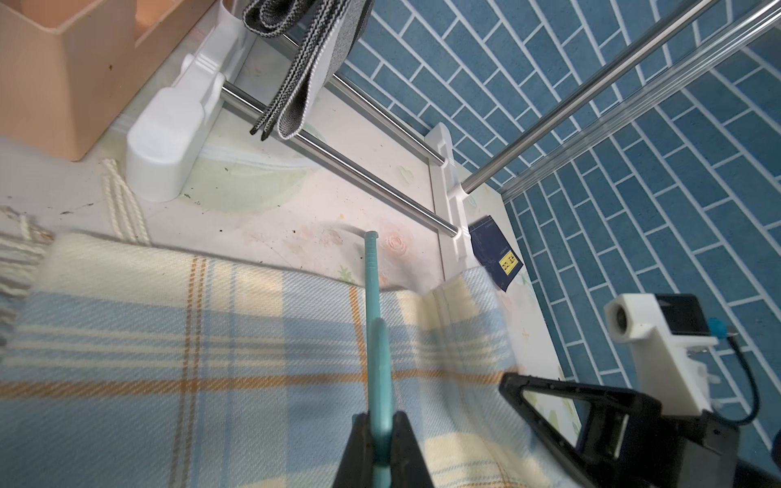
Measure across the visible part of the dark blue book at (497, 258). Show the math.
Actual span ≈ 13.2 cm
Edges: (474, 223), (512, 280)
Span in the image = sqrt((512 - 474)^2 + (280 - 223)^2) = 69 px
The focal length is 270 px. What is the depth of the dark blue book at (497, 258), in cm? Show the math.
Depth = focal length * actual span / span in the image = 270 * 13.2 / 69 = 51.7 cm
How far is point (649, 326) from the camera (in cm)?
18.1
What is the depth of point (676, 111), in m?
0.542
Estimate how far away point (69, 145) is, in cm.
17.6
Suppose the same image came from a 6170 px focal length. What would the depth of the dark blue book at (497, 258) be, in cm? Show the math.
Depth = focal length * actual span / span in the image = 6170 * 13.2 / 69 = 1180.3 cm
